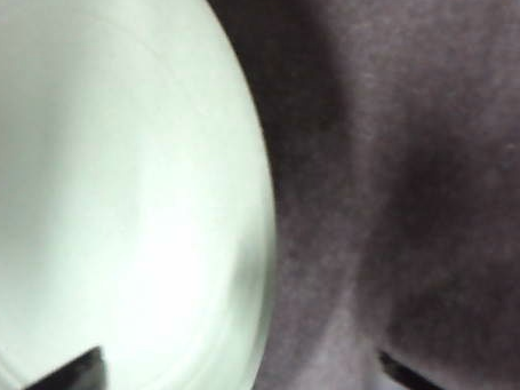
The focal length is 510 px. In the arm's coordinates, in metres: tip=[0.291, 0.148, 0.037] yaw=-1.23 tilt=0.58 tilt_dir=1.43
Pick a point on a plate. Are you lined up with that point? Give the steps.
Plate: pixel (34, 216)
Spot straight below the gripper: (251, 351)
Gap right in the image: about -0.100 m
Gap up in the image: about 0.033 m
Image right, in the arm's axes = (cos(yaw), sin(yaw)) = (cos(-1.23), sin(-1.23)) = (0.334, -0.942)
Image up, in the arm's axes = (-sin(yaw), cos(yaw)) = (0.942, 0.334)
Move = gap right * image right + gap up * image up = -0.100 * (0.334, -0.942) + 0.033 * (0.942, 0.334) = (-0.002, 0.105) m
New position = tip + move = (0.291, 0.148) + (-0.002, 0.105) = (0.289, 0.253) m
Distance to move = sqrt((-0.002)^2 + 0.105^2) = 0.105 m
Lined up (within 0.02 m)? 0.105 >= 0.02, so no
